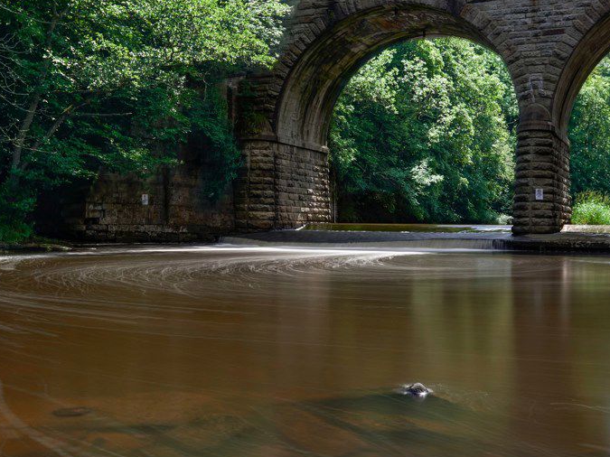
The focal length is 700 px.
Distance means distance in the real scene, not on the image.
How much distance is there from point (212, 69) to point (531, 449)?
16147mm

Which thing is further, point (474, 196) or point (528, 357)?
point (474, 196)

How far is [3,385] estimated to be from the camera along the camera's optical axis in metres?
1.76

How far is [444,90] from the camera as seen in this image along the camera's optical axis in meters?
23.6

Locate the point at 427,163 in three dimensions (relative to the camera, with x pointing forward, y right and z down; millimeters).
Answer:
(23960, 4212, -2209)

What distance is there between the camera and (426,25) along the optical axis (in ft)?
55.7

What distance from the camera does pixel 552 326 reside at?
2.95m

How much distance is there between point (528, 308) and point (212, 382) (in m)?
2.32

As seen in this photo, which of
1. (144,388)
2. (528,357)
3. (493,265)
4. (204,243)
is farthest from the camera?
(204,243)

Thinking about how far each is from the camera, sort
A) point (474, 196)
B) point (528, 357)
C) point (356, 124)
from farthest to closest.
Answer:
point (474, 196) > point (356, 124) > point (528, 357)

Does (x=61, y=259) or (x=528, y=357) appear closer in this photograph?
(x=528, y=357)

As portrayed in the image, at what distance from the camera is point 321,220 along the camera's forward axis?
1967cm

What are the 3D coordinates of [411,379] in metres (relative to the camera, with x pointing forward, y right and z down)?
(1.85, 0.28, 0.40)

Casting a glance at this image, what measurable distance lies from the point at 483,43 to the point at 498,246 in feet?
19.0

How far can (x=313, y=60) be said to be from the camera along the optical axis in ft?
56.9

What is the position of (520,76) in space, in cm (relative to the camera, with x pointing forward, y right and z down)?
(1499, 463, -326)

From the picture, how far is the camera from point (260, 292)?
449 cm

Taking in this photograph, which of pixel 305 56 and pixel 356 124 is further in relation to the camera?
pixel 356 124

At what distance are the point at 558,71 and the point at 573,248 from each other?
414 centimetres

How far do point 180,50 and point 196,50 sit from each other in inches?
12.3

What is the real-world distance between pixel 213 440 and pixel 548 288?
411 centimetres

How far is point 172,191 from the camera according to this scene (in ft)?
54.5

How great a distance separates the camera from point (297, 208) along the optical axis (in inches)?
723
